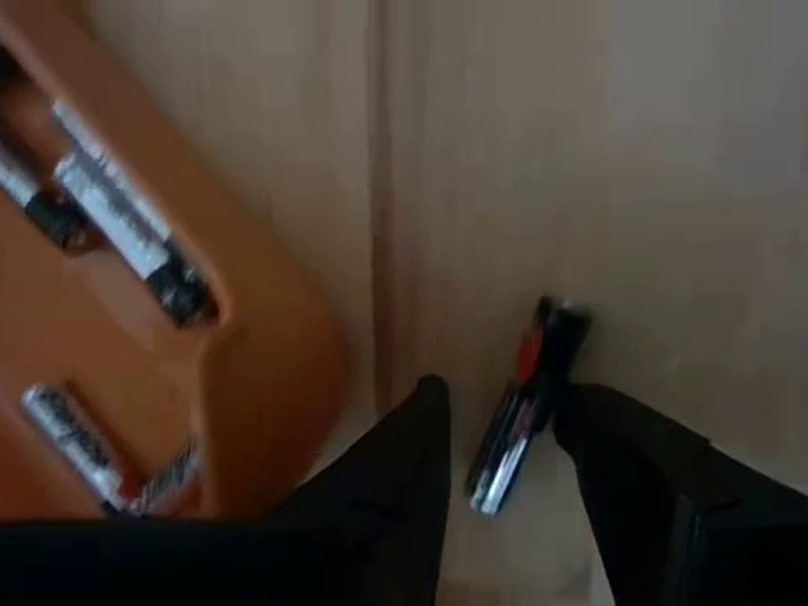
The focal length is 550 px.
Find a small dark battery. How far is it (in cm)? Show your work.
Pixel: (522, 406)
Edges: (485, 514), (569, 303)
Size in the image = sqrt((569 - 485)^2 + (514 - 303)^2) = 227 px
Real size ≈ 4.7 cm
Depth = focal length * real size / size in the image = 550 * 4.7 / 227 = 11.4 cm
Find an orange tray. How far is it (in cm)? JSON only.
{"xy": [273, 364], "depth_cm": 9.8}
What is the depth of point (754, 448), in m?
0.10
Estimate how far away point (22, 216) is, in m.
0.13
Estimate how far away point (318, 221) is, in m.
0.12
